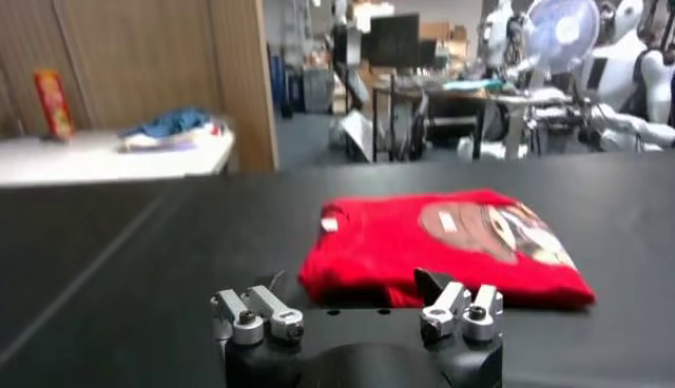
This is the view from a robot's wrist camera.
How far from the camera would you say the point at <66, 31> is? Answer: approx. 1.184 metres
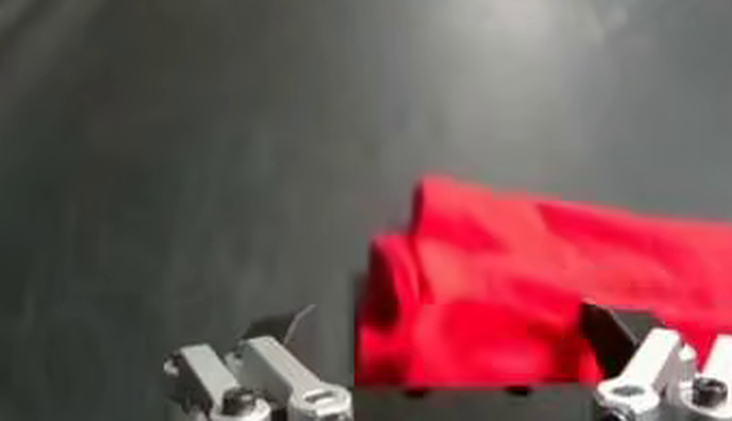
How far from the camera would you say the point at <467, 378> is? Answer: approx. 0.237 metres
